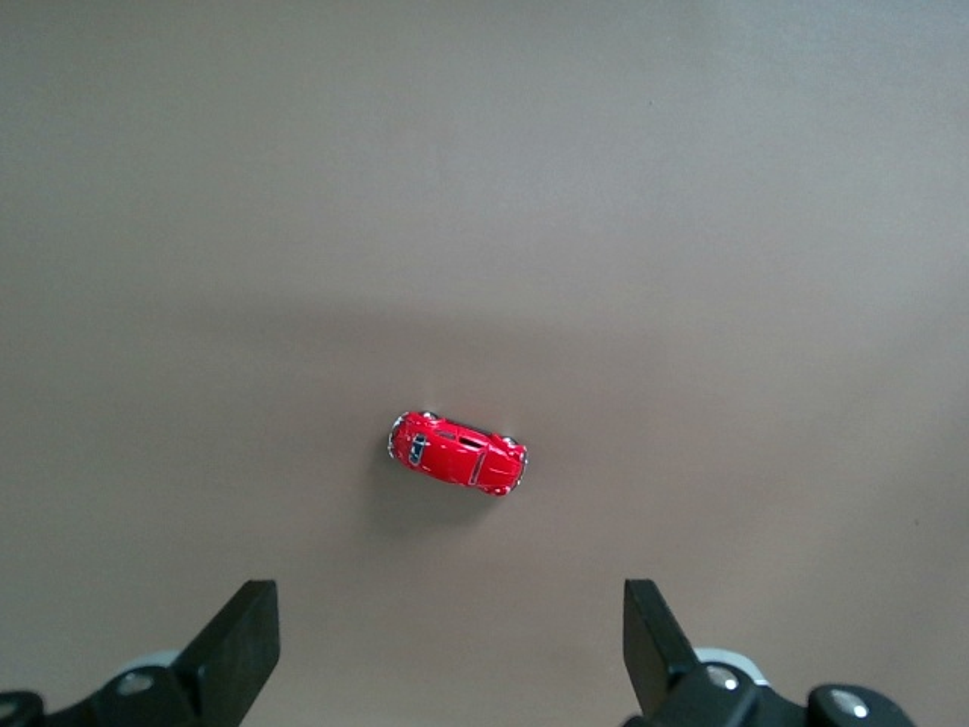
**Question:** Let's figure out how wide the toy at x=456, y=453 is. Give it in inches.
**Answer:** Just about 1.8in.

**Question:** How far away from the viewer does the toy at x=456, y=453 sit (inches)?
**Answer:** It's roughly 17.9in from the lens.

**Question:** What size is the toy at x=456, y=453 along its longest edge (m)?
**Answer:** 0.109m end to end.

